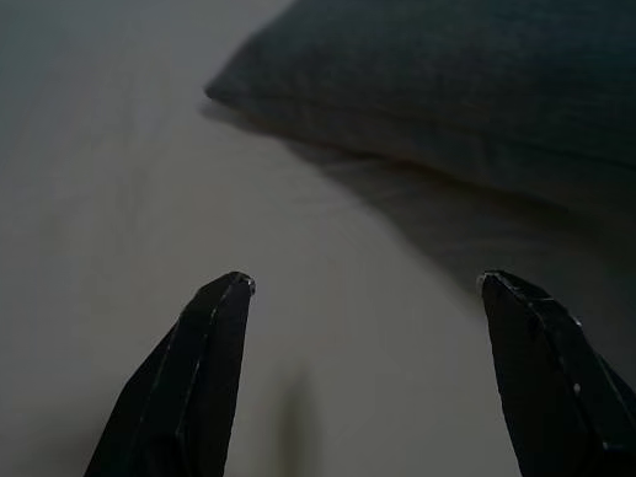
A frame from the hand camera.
Q1. Between the spot at pixel (311, 365) and the spot at pixel (458, 70), which is at greater depth?
A1. The spot at pixel (311, 365).

Q2. Checking: how far is the spot at pixel (314, 43) from my camera right now? Roughly is fine. Say it as you would aloud.
A2. Twenty-seven centimetres.

Q3. Does the spot at pixel (282, 244) or the spot at pixel (186, 119) sit farther from the camera?
A3. The spot at pixel (186, 119).

Q4. Give the depth of the spot at pixel (375, 67) relative to the camera. Roughly is fine. Say it as you would aloud.
A4. Twenty-four centimetres.

Q5. How far does the spot at pixel (282, 244) sit from the spot at pixel (186, 119)? Roughly is fine. Say it as you would aloud.
A5. Thirteen centimetres.

